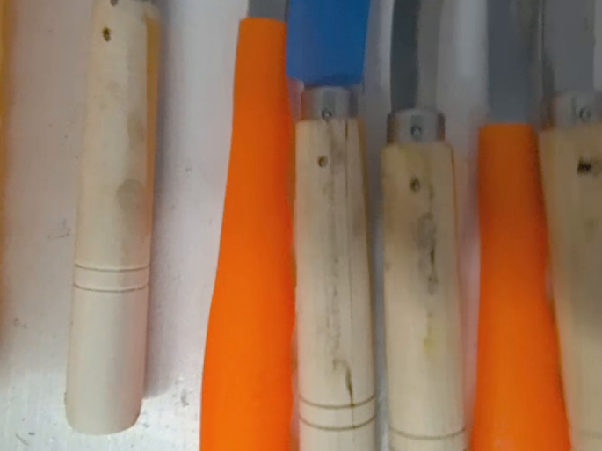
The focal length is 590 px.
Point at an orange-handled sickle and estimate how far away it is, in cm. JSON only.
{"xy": [518, 408], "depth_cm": 16.0}
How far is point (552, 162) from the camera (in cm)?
15.5
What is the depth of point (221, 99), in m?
0.18
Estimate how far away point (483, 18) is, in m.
0.16
